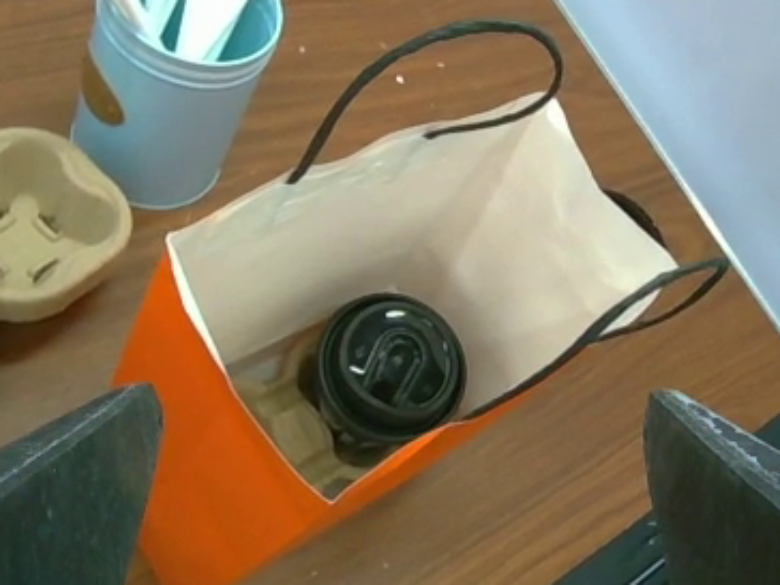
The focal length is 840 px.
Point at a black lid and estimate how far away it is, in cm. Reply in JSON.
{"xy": [391, 358], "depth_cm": 47.8}
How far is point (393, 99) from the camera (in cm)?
75.3
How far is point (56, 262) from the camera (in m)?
0.51
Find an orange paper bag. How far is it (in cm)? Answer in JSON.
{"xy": [481, 217], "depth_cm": 47.2}
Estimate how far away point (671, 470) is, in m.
0.13
